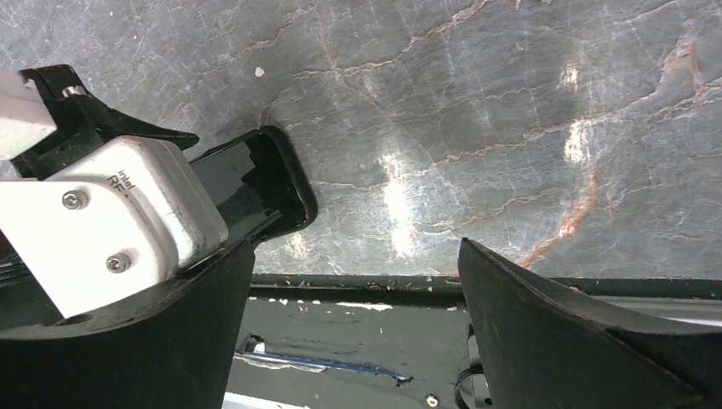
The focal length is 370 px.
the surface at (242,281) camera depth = 13.6cm
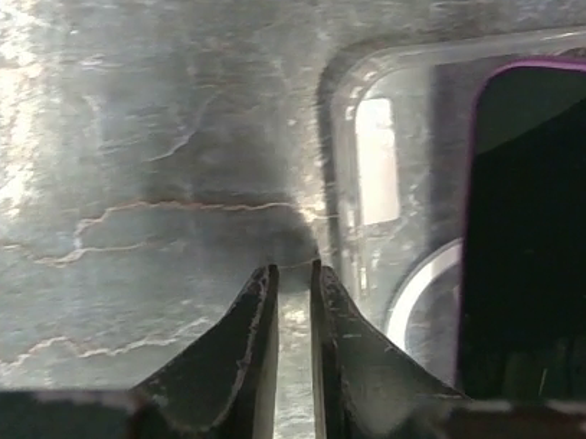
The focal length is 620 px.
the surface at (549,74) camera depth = 11.8cm
